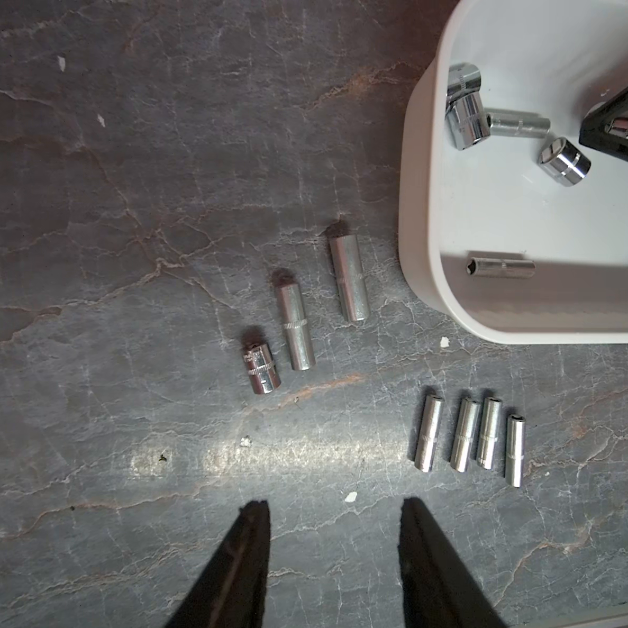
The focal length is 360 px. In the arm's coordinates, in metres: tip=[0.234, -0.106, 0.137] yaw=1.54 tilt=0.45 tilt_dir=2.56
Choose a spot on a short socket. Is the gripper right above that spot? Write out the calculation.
Short socket: at (624, 127)
Going straight down, the gripper lands at: (282, 384)
Offset right in the image ~ 0.202 m
Offset up in the image ~ 0.144 m
Image right, in the arm's axes = (cos(yaw), sin(yaw)) = (cos(1.54), sin(1.54)) = (0.031, 1.000)
Image up, in the arm's axes = (-sin(yaw), cos(yaw)) = (-1.000, 0.031)
Move = offset right * image right + offset up * image up = 0.202 * (0.031, 1.000) + 0.144 * (-1.000, 0.031) = (-0.138, 0.206) m
Target = tip + move = (0.234, -0.106) + (-0.138, 0.206) = (0.096, 0.100) m
Distance to move = sqrt((-0.138)**2 + 0.206**2) = 0.248 m
Lined up (within 0.02 m)? 0.248 >= 0.02, so no
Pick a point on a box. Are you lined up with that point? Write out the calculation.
Box: at (543, 333)
Going straight down, the gripper lands at: (282, 384)
Offset right in the image ~ 0.126 m
Offset up in the image ~ 0.034 m
Image right, in the arm's axes = (cos(yaw), sin(yaw)) = (cos(1.54), sin(1.54)) = (0.031, 1.000)
Image up, in the arm's axes = (-sin(yaw), cos(yaw)) = (-1.000, 0.031)
Move = offset right * image right + offset up * image up = 0.126 * (0.031, 1.000) + 0.034 * (-1.000, 0.031) = (-0.030, 0.127) m
Target = tip + move = (0.234, -0.106) + (-0.030, 0.127) = (0.204, 0.021) m
Distance to move = sqrt((-0.030)**2 + 0.127**2) = 0.130 m
Lined up (within 0.02 m)? 0.130 >= 0.02, so no
